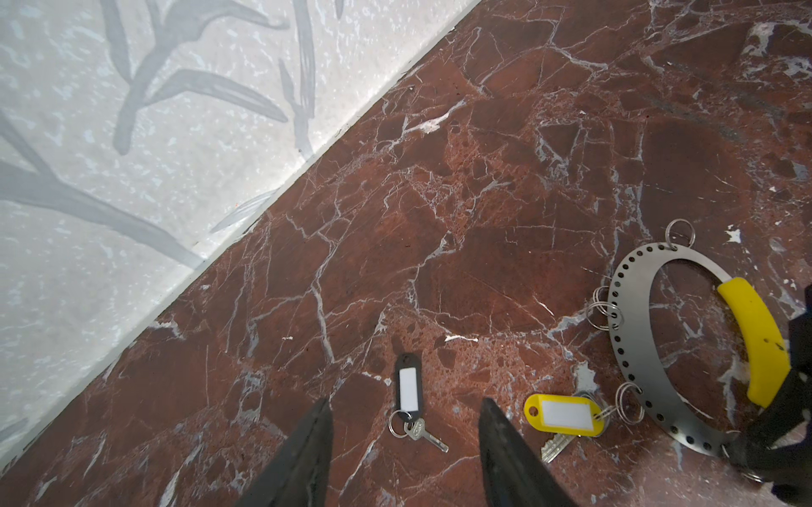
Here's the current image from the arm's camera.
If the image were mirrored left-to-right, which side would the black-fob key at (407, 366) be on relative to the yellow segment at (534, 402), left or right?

right

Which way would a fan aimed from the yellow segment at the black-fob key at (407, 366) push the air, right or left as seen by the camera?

left

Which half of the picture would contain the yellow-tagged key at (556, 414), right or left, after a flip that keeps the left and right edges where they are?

right

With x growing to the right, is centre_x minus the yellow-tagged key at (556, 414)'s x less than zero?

yes

